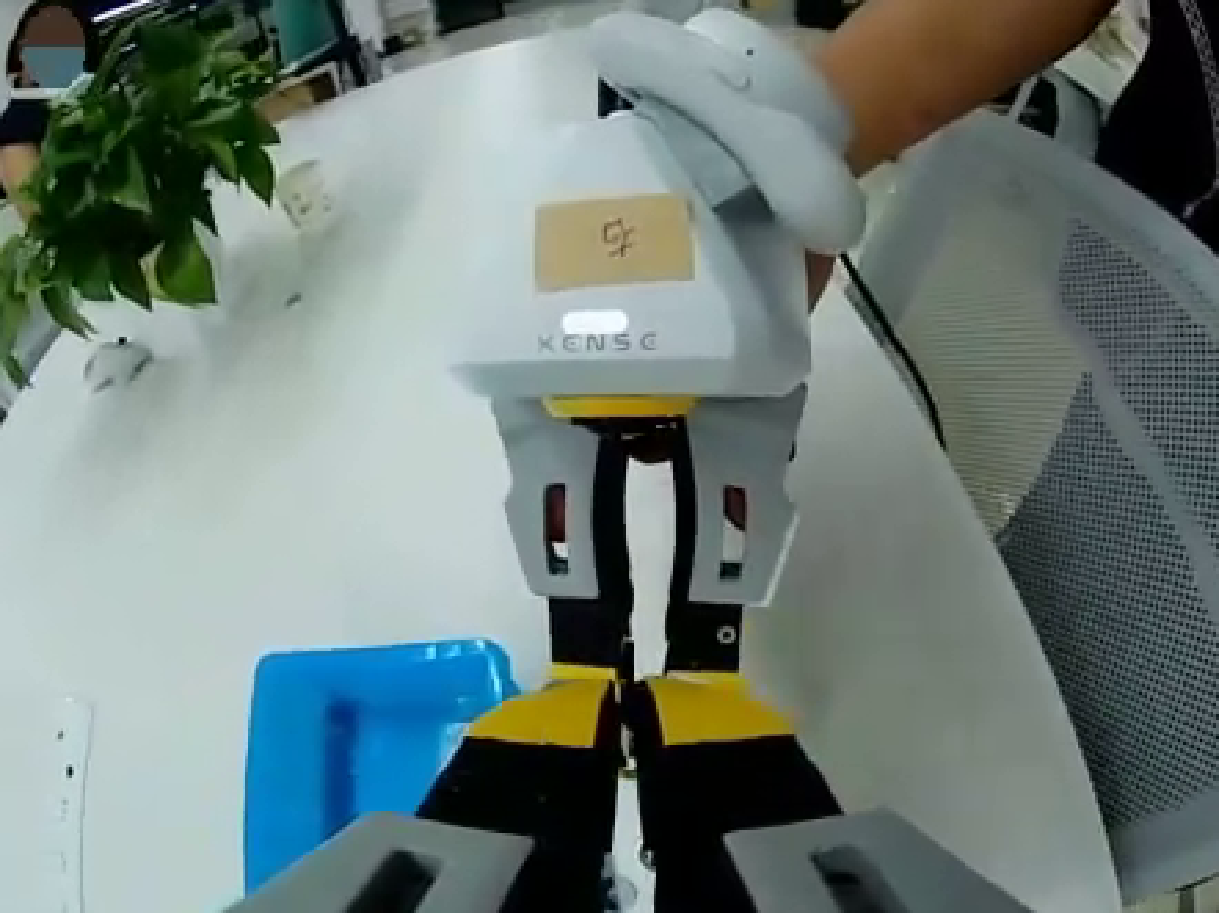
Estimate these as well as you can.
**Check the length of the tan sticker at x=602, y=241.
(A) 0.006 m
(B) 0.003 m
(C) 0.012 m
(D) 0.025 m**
D

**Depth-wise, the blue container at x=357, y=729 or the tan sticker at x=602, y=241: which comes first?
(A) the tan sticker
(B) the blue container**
A

